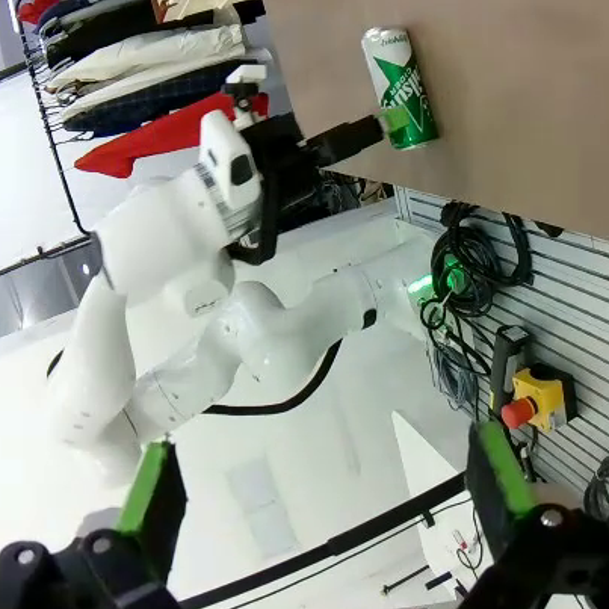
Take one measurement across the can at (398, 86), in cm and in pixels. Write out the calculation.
Actual size ≈ 5.1 cm
Endpoints: (377, 93), (422, 80)
Size in the image = √((422 - 377)² + (93 - 80)²) = 47 px
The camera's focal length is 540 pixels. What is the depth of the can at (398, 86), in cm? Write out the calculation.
Distance from the camera = focal length · actual size / size in the image = 540 · 5.1 / 47 = 58.6 cm
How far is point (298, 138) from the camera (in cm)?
53.8
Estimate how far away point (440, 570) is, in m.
1.281
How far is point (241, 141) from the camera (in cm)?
47.4
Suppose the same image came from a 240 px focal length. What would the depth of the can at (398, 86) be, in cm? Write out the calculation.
Distance from the camera = focal length · actual size / size in the image = 240 · 5.1 / 47 = 26.0 cm
